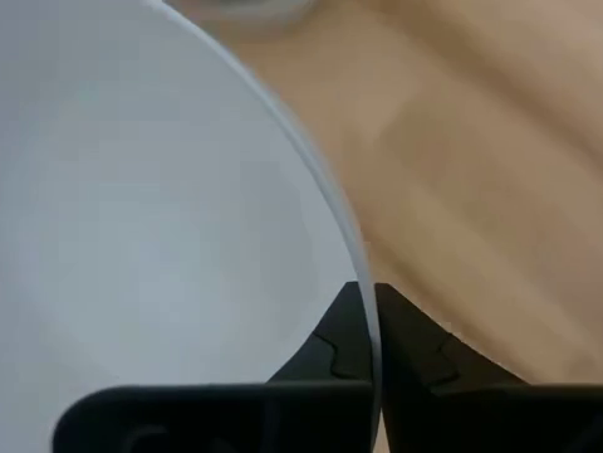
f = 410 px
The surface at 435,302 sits 26cm from the camera.
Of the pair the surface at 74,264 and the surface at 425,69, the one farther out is the surface at 425,69.
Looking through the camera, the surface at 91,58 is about 13cm away.
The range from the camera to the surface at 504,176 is 25cm.
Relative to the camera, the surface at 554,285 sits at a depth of 24cm.
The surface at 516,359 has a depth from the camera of 24cm.
